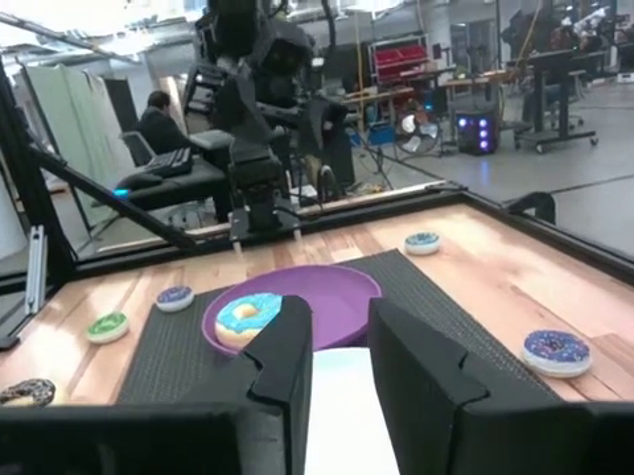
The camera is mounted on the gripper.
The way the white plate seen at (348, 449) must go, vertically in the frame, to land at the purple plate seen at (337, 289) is up.
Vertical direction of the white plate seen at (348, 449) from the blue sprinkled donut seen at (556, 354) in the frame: down
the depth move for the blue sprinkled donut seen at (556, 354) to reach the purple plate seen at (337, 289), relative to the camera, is farther
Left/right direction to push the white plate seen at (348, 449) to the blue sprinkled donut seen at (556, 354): right.
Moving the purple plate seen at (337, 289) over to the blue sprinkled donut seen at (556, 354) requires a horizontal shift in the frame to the right.
